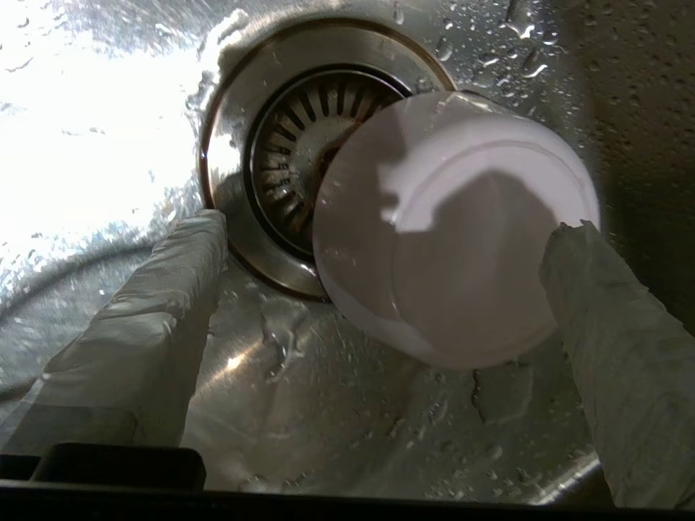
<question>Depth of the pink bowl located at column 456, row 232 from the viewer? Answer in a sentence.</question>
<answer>The picture puts the pink bowl located at column 456, row 232 at a depth of 170 millimetres.</answer>
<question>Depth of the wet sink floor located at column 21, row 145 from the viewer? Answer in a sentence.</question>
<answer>The picture puts the wet sink floor located at column 21, row 145 at a depth of 168 millimetres.</answer>
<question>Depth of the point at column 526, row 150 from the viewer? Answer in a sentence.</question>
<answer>The picture puts the point at column 526, row 150 at a depth of 168 millimetres.</answer>
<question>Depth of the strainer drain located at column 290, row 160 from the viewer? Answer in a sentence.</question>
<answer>The picture puts the strainer drain located at column 290, row 160 at a depth of 200 millimetres.</answer>
